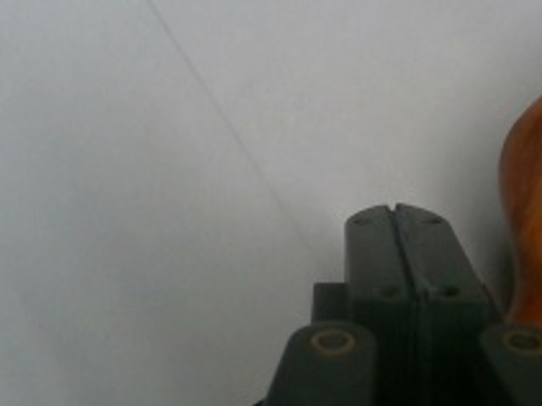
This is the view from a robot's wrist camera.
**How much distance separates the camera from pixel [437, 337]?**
It's roughly 7.4 cm from the lens.

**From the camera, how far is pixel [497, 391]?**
That's 6.0 cm.

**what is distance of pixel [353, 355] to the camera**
It's 6.8 cm away.

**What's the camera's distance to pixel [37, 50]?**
Maybe 17.5 cm.

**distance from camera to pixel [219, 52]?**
The camera is 16.2 cm from pixel [219, 52].

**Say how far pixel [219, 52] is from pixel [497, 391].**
Somewhere around 12.6 cm.

